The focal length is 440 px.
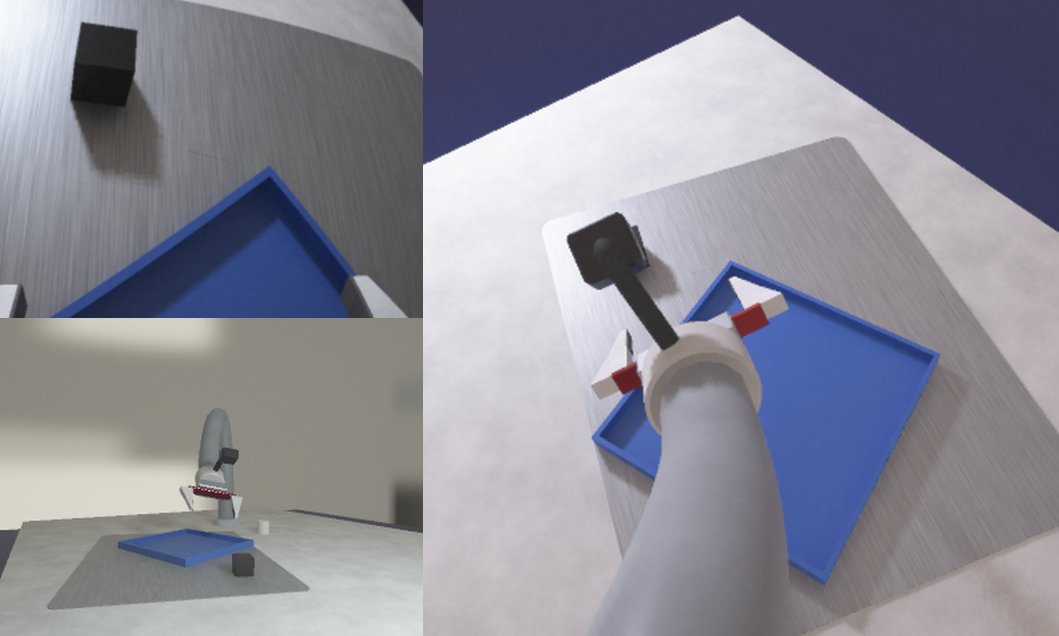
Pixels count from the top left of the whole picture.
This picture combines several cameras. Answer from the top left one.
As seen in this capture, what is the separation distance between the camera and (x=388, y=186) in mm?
293

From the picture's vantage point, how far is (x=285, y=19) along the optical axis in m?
0.352

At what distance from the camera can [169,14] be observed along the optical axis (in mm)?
304

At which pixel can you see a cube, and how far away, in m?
(104,64), 0.219 m

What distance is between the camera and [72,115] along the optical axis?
23.5cm

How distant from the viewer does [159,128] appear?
250 millimetres

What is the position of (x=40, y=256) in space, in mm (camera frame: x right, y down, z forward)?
(-79, 46, 190)

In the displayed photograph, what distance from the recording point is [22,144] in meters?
0.216

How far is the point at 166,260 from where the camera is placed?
0.684 ft

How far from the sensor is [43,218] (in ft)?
0.657

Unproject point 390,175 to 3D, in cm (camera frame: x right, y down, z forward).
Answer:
(13.0, 0.9, 30.0)
